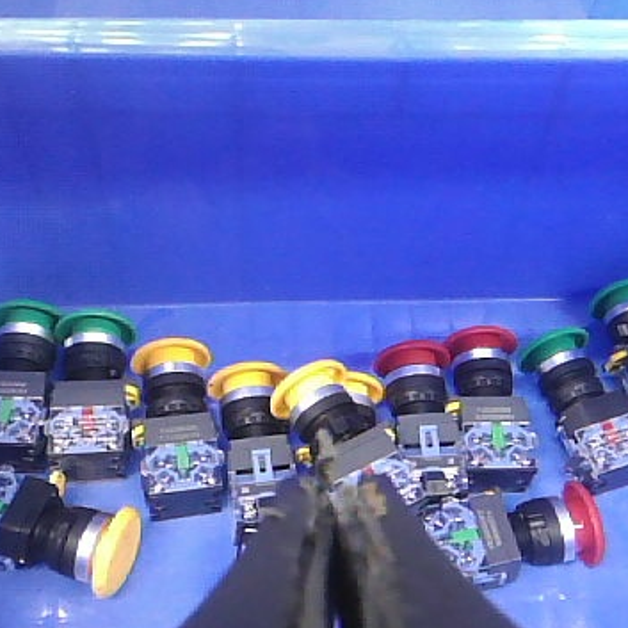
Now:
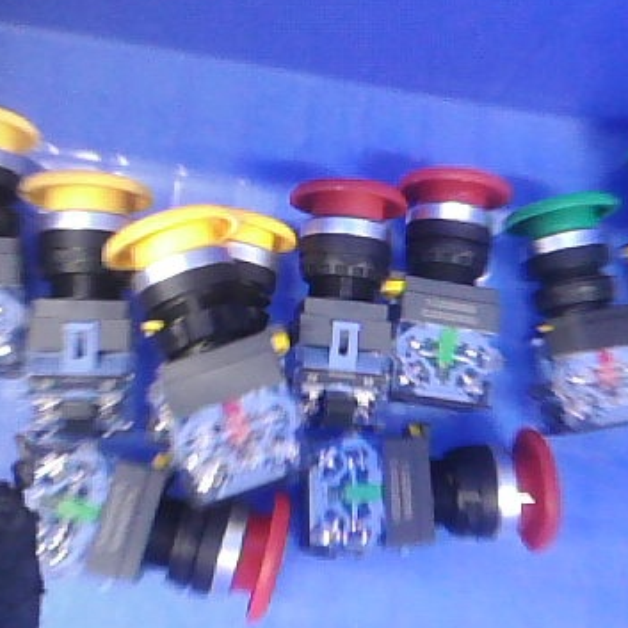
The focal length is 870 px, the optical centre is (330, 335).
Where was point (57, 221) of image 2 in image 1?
[233, 396]
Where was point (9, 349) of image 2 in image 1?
[216, 479]
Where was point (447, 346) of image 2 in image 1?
[498, 435]
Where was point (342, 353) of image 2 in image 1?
[429, 446]
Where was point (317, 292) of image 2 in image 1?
[404, 412]
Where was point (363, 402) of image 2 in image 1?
[451, 477]
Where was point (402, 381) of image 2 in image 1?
[474, 463]
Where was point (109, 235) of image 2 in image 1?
[268, 396]
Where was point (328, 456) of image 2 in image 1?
[434, 516]
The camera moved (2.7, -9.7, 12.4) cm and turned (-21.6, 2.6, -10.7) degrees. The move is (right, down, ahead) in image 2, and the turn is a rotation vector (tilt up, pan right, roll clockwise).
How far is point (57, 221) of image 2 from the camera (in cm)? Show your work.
In image 1: (233, 396)
Lens distortion: small
Without the rotation = (233, 396) rotated by (21.6, -2.6, 10.7) degrees = (208, 36)
Shift in y = 36 - 221 = -185 px
Pixels from centre = 36 - 335 = -299 px
Depth = (focal length * move down - pixels from centre * move ahead) / shift = (870 * (-9.7) - (-299) * 12.4) / (-185) = (-8439 - (-3707.6)) / (-185) = -4731.4 / (-185) = 25.6 cm
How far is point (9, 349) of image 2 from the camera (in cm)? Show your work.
In image 1: (216, 479)
Lens distortion: small
Without the rotation = (216, 479) rotated by (21.6, -2.6, 10.7) degrees = (179, 120)
Shift in y = 120 - 349 = -229 px
Pixels from centre = 120 - 335 = -215 px
Depth = (focal length * move down - pixels from centre * move ahead) / shift = (870 * (-9.7) - (-215) * 12.4) / (-229) = (-8439 - (-2666)) / (-229) = -5773 / (-229) = 25.2 cm
